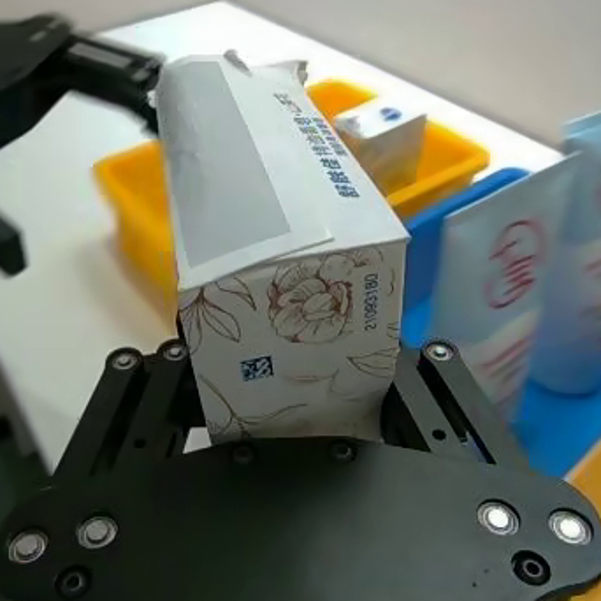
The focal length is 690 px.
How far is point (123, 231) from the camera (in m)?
0.525
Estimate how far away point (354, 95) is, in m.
0.607
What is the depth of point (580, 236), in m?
0.338
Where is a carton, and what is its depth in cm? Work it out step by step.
Pixel: (289, 239)
Edge pixels: (176, 258), (407, 235)
Span in pixels = sqrt((407 - 176)^2 + (258 - 235)^2) = 232 px
Physical span ≈ 4.0 cm
Distance = focal length * physical span / span in pixels = 690 * 4.0 / 232 = 11.9 cm
